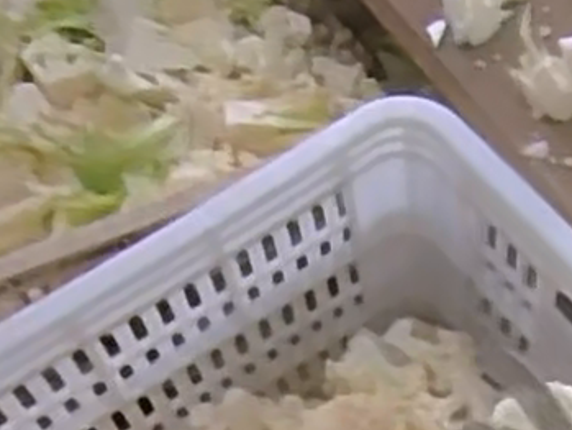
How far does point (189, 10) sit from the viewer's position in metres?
0.804

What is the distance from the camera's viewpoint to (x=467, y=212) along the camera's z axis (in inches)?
25.12

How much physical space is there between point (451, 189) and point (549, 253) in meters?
0.087

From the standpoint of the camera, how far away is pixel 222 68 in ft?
2.616

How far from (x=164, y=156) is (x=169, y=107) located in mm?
31

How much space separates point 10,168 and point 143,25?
127mm

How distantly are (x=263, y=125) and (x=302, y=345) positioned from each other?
14.0 centimetres

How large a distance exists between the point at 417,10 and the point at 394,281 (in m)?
0.174

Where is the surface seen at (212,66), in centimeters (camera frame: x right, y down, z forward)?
(-4.9, -10.0, 79.6)

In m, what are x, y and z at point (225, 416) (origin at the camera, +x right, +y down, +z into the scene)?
(-0.035, 0.117, 0.699)

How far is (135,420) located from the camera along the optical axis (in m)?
0.684

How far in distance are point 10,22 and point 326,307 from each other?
0.990ft

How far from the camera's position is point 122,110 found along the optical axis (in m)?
0.750

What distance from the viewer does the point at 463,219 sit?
2.128 ft

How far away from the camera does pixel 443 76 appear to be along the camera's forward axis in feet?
2.228

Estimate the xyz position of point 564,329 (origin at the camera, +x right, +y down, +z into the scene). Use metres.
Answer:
(0.148, 0.061, 0.613)

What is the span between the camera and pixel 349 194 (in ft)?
2.132

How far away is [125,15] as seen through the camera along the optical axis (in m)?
0.768
